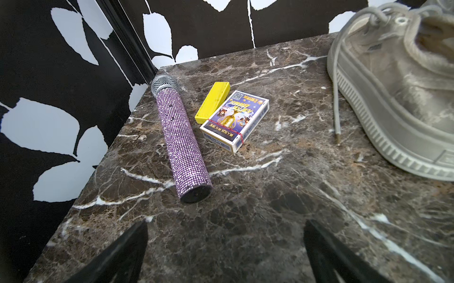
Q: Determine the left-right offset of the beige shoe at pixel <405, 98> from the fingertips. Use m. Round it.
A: Looks like 0.15 m to the right.
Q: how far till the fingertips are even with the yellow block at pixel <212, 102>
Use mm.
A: 195 mm from the fingertips.
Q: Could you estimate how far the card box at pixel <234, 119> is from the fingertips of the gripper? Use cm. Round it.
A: My estimate: 14 cm.
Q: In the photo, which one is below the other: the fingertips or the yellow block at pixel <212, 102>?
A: In the photo, the fingertips are below the yellow block at pixel <212, 102>.
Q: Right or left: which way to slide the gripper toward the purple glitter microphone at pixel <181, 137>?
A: Confirmed: left.
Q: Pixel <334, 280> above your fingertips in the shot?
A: No.
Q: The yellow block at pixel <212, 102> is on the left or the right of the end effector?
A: It's left for the yellow block at pixel <212, 102>.
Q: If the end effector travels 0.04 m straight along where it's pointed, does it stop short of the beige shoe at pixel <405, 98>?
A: yes
